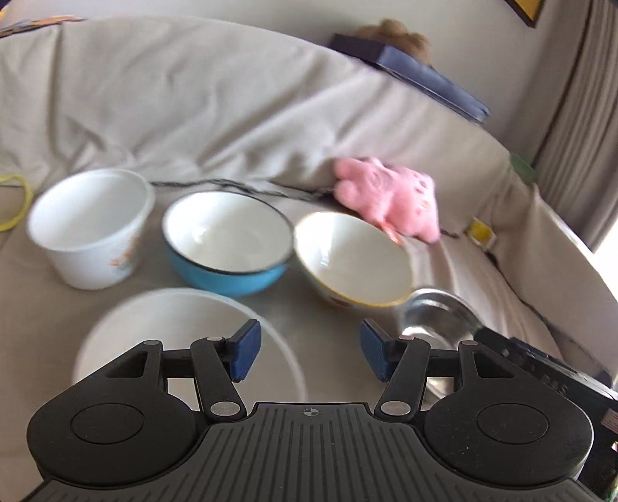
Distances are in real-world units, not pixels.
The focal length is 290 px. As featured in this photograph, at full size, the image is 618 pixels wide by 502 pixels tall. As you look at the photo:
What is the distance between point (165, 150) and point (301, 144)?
0.237 metres

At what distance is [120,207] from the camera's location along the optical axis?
0.941ft

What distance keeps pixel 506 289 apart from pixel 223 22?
79.8 centimetres

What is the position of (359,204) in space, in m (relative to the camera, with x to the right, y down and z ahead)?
(0.088, -0.093, 0.512)

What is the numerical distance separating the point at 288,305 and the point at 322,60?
40.1 centimetres

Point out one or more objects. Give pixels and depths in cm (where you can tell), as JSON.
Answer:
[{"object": "white plastic tub", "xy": [88, 225], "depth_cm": 27.9}, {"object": "blue bowl", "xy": [228, 241], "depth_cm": 32.7}, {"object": "white bowl", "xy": [174, 331], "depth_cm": 23.2}, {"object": "steel bowl", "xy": [437, 312]}, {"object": "yellow-rimmed bowl", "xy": [353, 260], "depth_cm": 38.8}]

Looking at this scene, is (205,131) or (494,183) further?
(494,183)

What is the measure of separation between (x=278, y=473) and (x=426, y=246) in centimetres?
57.1

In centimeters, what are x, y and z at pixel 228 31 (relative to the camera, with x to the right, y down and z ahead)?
(-12.8, -34.9, 33.7)

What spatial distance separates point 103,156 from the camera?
15.12 inches

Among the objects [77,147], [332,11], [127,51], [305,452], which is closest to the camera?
[305,452]

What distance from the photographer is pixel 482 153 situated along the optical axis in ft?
2.083

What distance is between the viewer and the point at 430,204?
539 millimetres

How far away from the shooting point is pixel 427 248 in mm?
551

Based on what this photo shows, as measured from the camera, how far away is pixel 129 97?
0.343 metres

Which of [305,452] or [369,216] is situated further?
[369,216]

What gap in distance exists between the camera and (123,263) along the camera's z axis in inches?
9.66

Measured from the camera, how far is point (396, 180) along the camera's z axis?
20.25 inches
